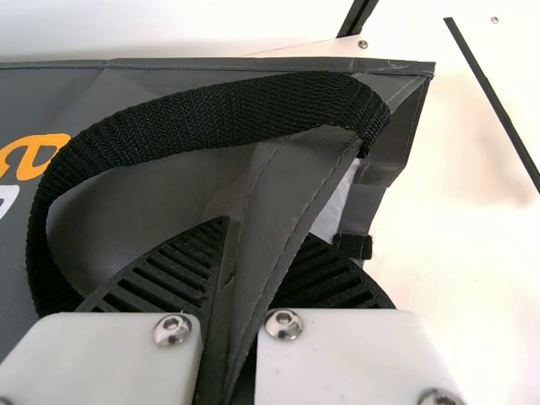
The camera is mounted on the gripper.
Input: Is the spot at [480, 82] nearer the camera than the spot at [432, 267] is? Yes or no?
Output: No.
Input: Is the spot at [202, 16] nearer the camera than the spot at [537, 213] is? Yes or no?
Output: Yes.
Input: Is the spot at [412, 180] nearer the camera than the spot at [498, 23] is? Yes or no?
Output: Yes.
